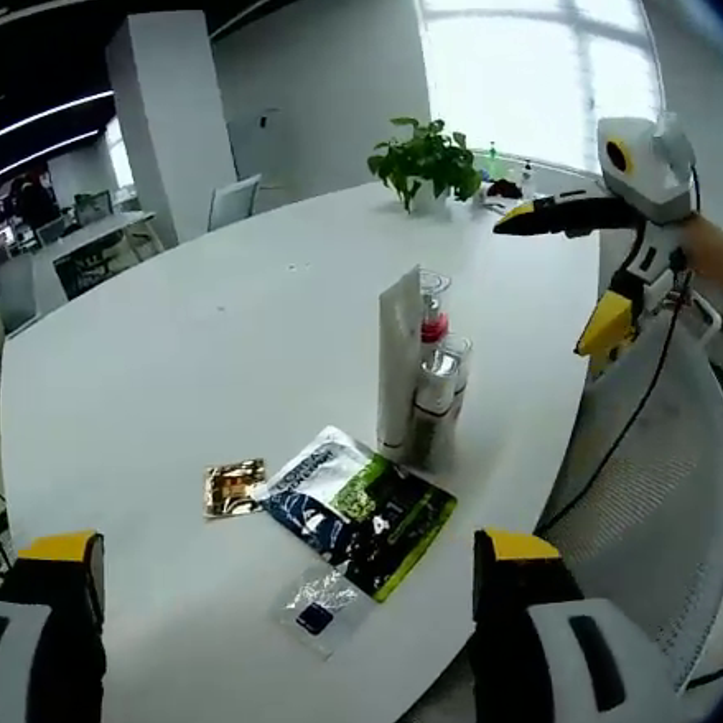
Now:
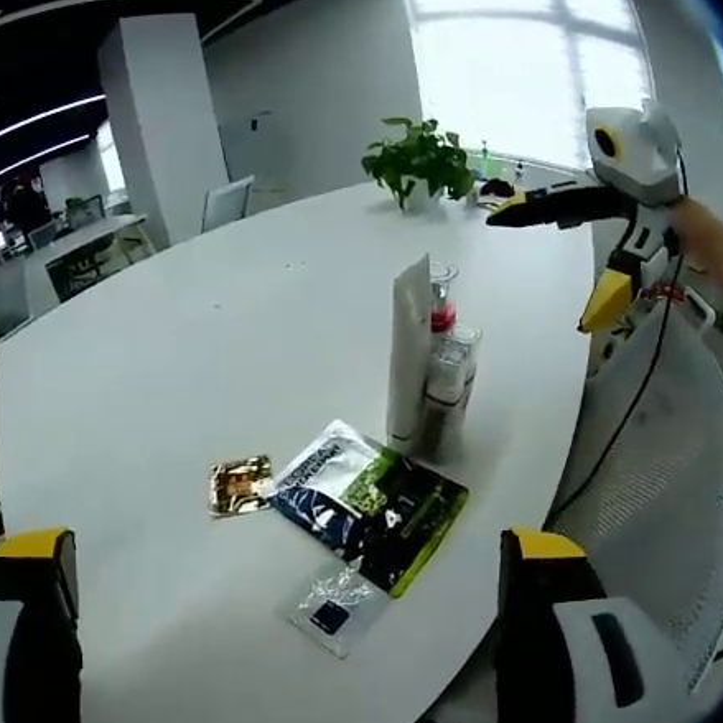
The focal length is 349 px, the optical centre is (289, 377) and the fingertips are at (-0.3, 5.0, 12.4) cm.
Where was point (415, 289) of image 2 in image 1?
[404, 301]
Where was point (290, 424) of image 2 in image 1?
[287, 428]
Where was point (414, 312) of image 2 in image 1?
[402, 325]
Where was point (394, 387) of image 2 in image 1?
[383, 398]
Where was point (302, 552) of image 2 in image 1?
[291, 555]
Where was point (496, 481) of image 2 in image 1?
[487, 491]
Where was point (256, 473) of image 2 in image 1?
[250, 477]
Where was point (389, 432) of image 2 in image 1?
[380, 440]
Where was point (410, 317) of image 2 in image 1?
[398, 330]
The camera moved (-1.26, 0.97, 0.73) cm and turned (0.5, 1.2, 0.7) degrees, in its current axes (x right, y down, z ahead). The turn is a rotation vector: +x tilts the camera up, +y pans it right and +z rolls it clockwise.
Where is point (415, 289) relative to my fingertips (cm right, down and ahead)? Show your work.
In image 1: (404, 301)
Lens distortion: too large to triangulate
Depth ≈ 21.8 cm
Right of the camera ≈ 8.5 cm
Down from the camera ≈ -6.0 cm
From the fingertips = (right, down, depth) - fingertips = (8.5, -6.0, 21.8) - (-0.3, 5.0, 12.4) = (8.8, -11.0, 9.4) cm
Between the fingers? no
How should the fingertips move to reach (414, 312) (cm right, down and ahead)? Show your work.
In image 1: (402, 325)
Lens distortion: too large to triangulate
Depth ≈ 22.2 cm
Right of the camera ≈ 8.4 cm
Down from the camera ≈ -4.4 cm
From the fingertips = (right, down, depth) - fingertips = (8.4, -4.4, 22.2) - (-0.3, 5.0, 12.4) = (8.7, -9.4, 9.8) cm
Between the fingers? no
